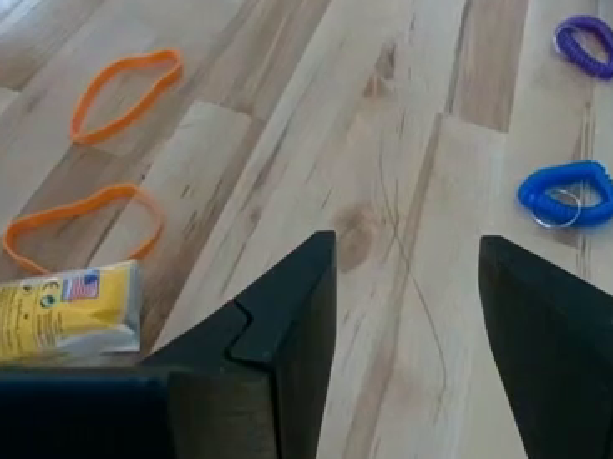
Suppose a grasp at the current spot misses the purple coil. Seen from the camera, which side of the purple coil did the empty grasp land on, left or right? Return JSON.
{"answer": "left"}
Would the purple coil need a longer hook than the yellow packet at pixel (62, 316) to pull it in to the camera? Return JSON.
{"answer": "yes"}
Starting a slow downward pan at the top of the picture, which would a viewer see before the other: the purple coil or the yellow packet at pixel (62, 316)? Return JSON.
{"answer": "the purple coil"}
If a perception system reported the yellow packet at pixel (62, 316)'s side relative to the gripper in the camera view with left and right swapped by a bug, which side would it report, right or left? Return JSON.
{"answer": "right"}
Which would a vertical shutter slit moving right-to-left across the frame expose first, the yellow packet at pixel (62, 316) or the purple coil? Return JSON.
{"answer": "the purple coil"}
